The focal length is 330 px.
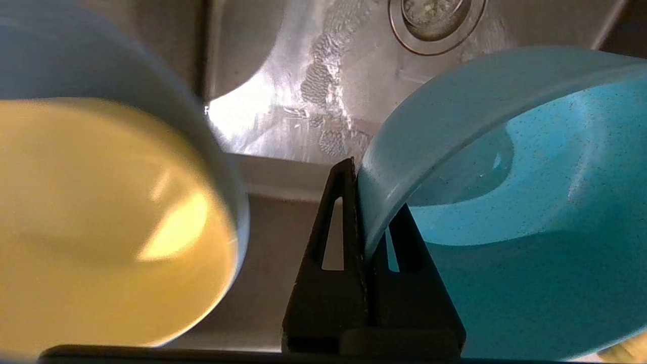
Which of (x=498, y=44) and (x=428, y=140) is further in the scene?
(x=498, y=44)

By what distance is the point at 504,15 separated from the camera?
1.246 ft

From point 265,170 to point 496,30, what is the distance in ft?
1.067

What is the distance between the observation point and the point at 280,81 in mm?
363

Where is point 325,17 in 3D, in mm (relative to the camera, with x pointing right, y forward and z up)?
(1, 341, 176)

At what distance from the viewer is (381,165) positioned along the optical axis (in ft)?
0.314

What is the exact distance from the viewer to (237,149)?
0.388 m

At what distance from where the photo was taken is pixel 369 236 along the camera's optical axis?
0.286 ft

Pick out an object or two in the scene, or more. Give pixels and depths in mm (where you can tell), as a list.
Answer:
- teal-blue bowl (530, 202): 150 mm
- yellow bowl (101, 222)

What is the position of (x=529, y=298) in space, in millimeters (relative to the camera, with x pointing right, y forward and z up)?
(88, 139, -48)

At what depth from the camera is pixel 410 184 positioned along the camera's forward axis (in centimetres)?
8.0

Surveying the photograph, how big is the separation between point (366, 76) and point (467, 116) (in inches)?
12.83

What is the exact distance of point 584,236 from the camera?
138 mm

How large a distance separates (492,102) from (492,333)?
0.105 metres

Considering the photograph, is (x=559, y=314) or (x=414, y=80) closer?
(x=559, y=314)

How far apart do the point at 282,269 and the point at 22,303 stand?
0.204 metres

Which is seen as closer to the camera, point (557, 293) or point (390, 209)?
point (390, 209)

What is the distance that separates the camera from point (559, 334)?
0.127 m
